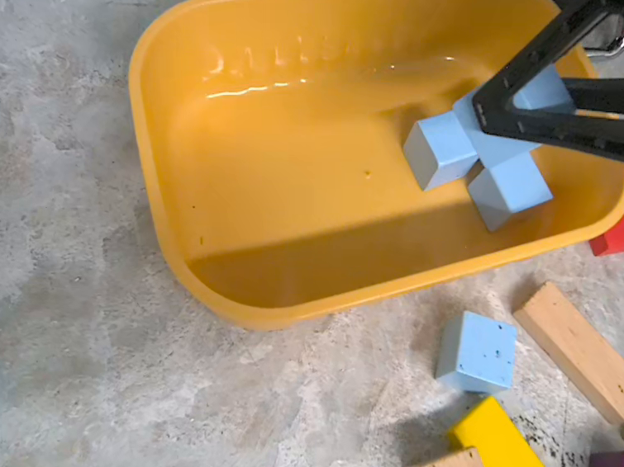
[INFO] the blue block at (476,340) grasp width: 3.6 cm
